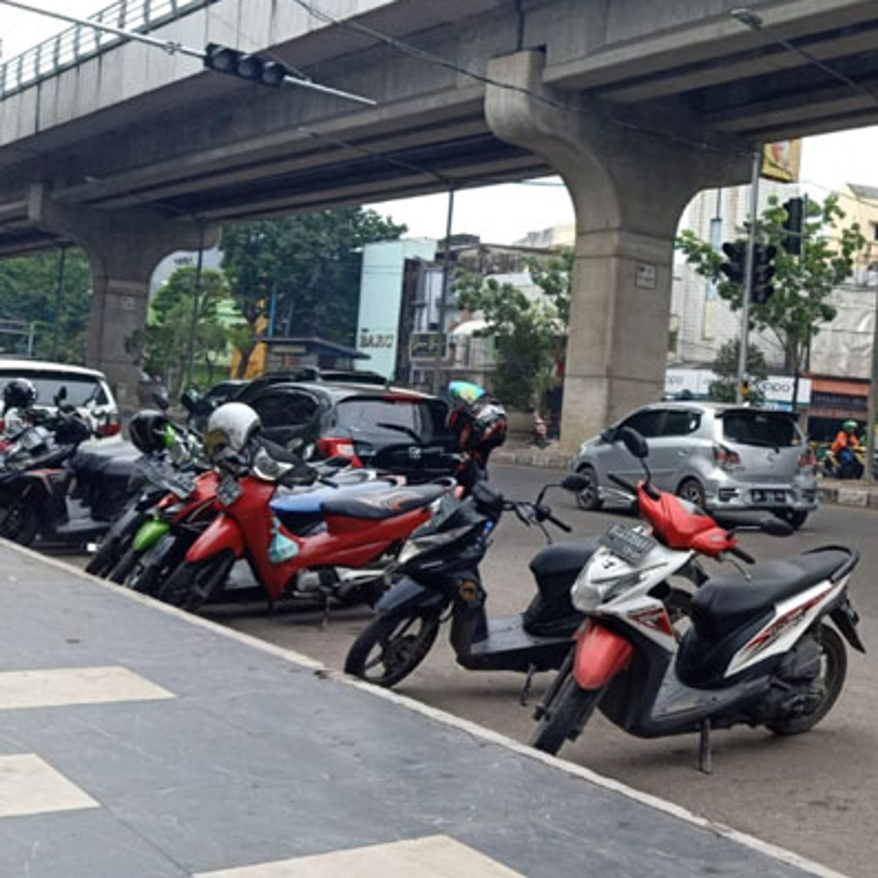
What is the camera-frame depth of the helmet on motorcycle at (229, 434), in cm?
698.4
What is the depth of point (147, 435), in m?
8.30
